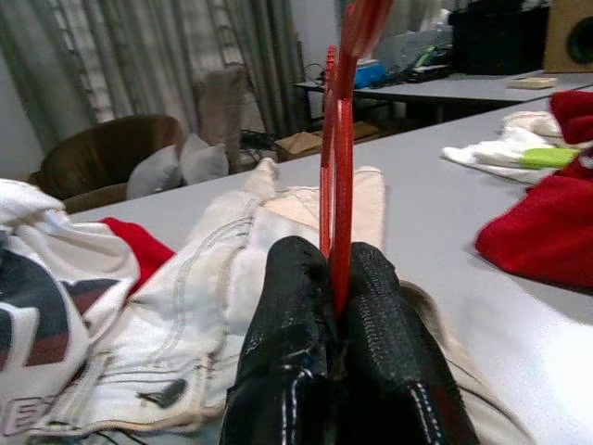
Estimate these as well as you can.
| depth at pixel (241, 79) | 1241 millimetres |
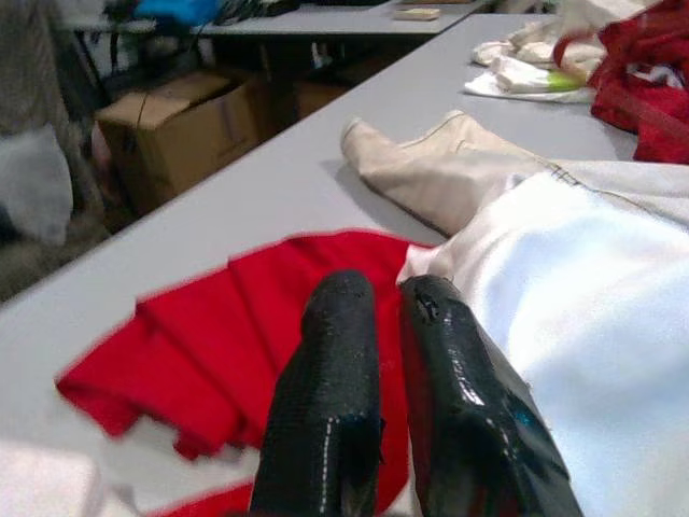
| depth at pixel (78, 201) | 973 millimetres |
